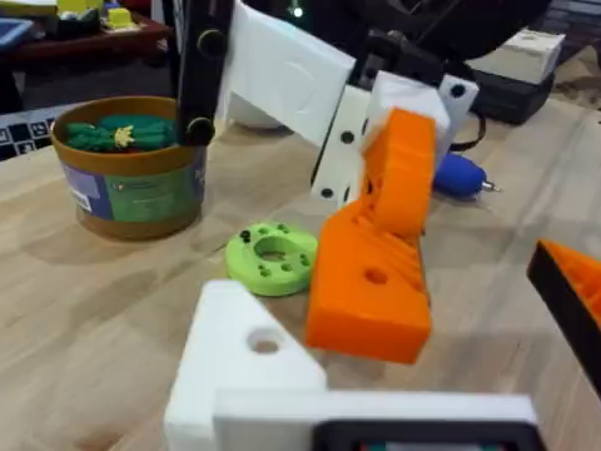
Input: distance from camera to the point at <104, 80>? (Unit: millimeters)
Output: about 3293 millimeters
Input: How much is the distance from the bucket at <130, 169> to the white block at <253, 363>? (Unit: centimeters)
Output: about 31.5 centimeters
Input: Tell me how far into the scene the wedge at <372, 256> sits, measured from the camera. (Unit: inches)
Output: about 6.4 inches
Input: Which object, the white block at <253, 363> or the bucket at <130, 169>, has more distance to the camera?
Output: the bucket
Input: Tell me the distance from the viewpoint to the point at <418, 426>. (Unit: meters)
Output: about 0.099 meters
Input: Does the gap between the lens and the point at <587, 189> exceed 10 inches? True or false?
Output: true
